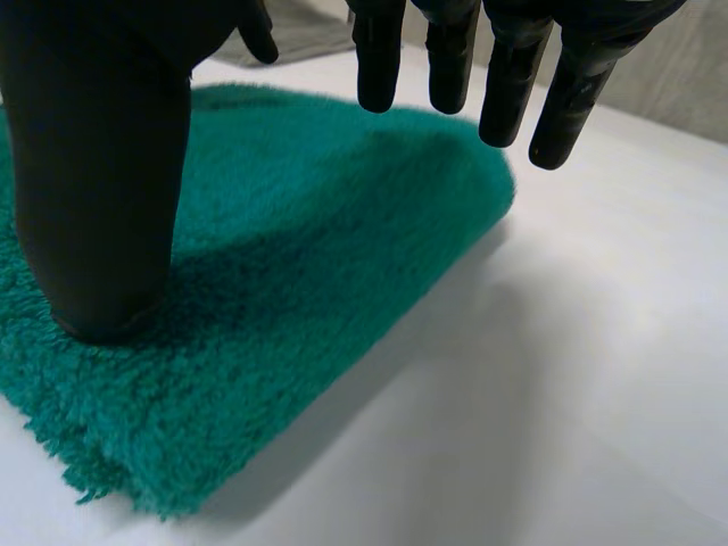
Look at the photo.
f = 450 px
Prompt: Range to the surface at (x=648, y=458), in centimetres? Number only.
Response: 13.7

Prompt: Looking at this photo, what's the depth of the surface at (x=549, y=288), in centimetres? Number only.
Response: 20.5

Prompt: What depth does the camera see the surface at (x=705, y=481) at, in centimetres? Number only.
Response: 13.3

